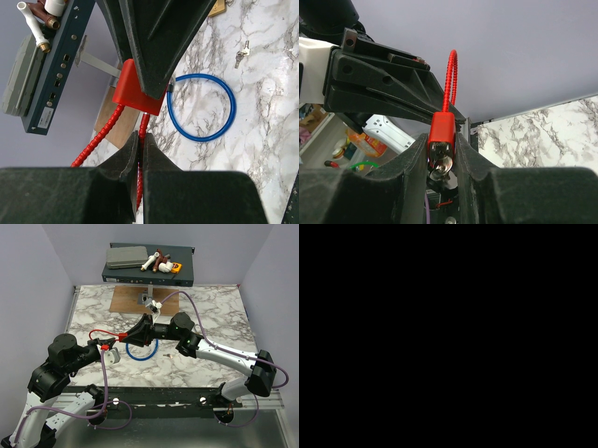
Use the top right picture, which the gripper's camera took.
The picture puts the small silver key at pixel x=440, y=167 at a depth of 122 millimetres.
